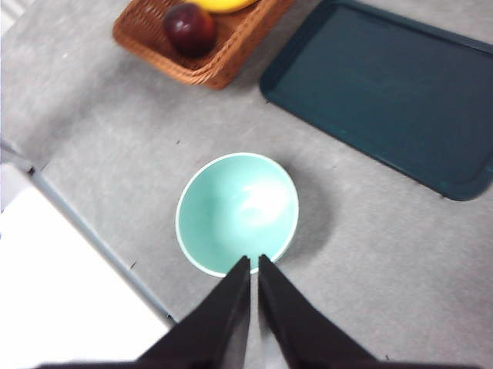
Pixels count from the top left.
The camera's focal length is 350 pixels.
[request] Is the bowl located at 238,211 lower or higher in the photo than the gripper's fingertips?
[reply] higher
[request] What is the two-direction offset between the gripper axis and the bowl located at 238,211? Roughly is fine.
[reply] 2cm to the left and 9cm down
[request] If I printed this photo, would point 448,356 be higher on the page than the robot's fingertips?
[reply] no
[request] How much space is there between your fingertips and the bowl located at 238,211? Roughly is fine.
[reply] 26cm
